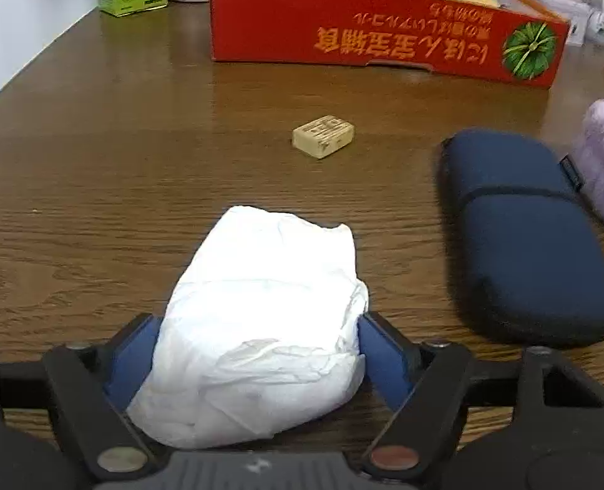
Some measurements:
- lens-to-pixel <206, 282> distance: 6.0 in
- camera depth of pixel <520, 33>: 13.8 in
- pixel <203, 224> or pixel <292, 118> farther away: pixel <292, 118>
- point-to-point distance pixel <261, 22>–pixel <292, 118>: 4.2 in
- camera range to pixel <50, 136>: 10.6 in
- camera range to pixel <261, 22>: 13.4 in
